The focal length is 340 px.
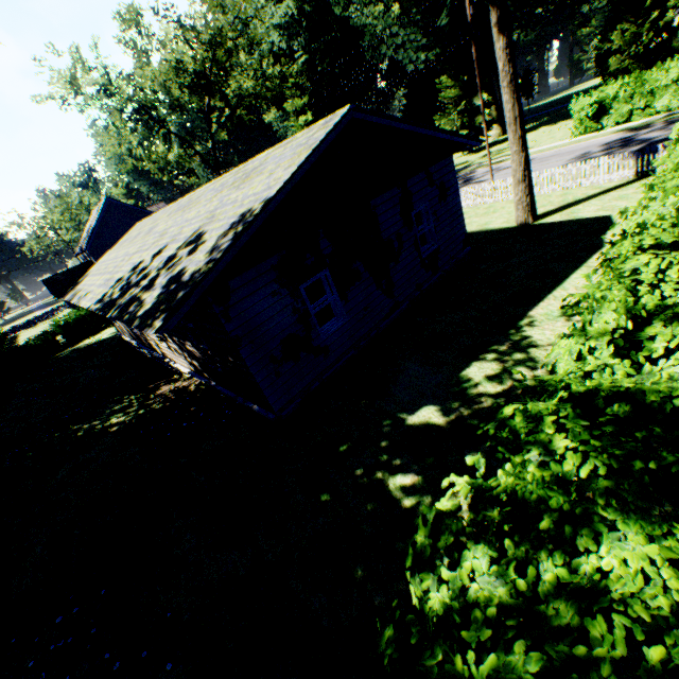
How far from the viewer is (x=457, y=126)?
4206 centimetres

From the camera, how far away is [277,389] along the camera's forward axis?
27.1 ft

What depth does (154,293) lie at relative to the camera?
7500 mm

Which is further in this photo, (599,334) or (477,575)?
(599,334)

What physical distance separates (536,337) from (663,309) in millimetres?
3709

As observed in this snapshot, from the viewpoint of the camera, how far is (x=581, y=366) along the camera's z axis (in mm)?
3715

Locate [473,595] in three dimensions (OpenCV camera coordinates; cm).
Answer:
(96, 184, 243)

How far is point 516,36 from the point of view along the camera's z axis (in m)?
74.3

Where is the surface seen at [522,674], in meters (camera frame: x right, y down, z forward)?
(0.98, 1.79, 1.81)

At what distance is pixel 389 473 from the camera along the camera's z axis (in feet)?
19.8

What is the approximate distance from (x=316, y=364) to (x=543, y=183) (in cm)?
2048

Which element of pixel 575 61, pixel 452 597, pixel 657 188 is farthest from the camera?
pixel 575 61

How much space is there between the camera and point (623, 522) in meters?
2.37

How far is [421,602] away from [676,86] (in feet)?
126

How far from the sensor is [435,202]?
11.7 metres

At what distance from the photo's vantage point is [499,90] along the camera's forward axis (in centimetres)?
4775

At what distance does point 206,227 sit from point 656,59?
4595cm

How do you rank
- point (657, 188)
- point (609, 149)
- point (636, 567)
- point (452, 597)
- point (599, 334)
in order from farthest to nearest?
point (609, 149) > point (657, 188) > point (599, 334) > point (636, 567) > point (452, 597)

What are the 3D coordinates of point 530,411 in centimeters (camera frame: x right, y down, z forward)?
(177, 66, 314)

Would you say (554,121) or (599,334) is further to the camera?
(554,121)

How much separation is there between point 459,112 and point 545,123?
11.8m

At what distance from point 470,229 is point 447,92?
32349 mm

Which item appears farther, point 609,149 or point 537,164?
point 537,164
